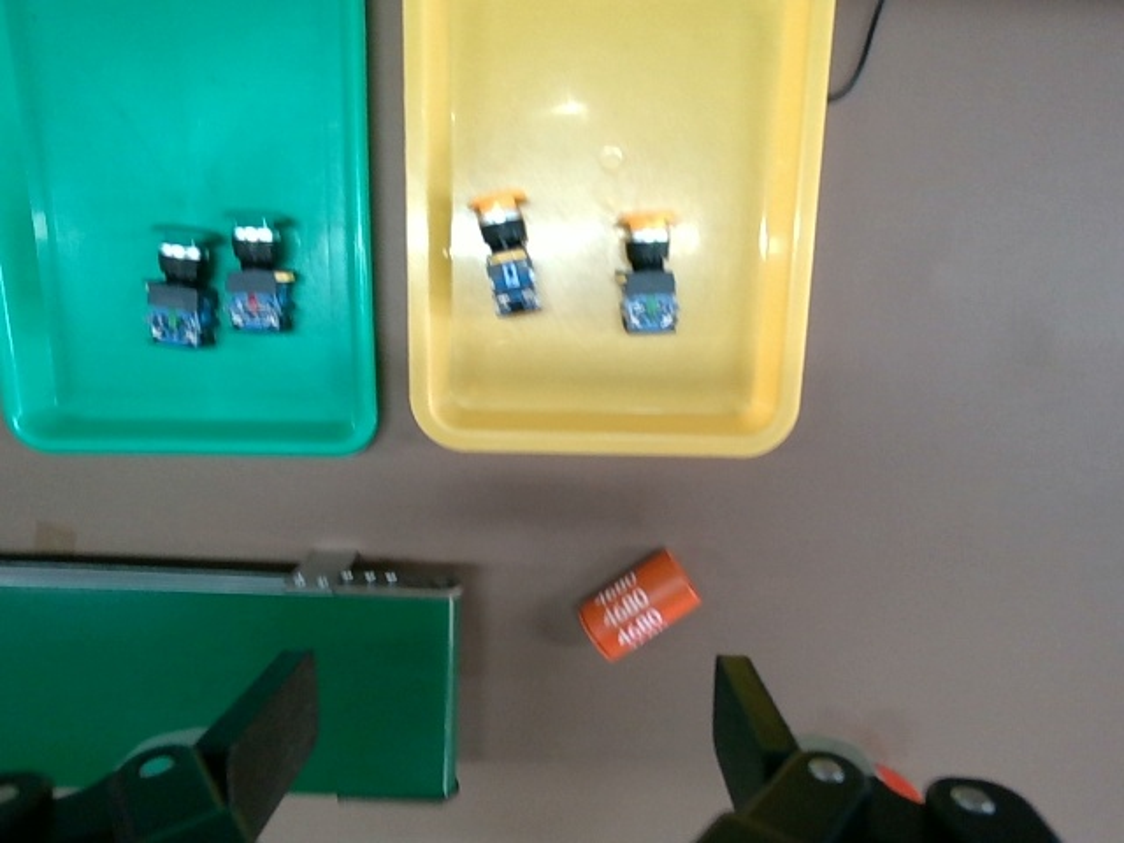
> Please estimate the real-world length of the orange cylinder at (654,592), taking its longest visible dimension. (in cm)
8.1
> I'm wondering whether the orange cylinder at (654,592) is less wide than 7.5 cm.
yes
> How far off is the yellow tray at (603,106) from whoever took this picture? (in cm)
44.7
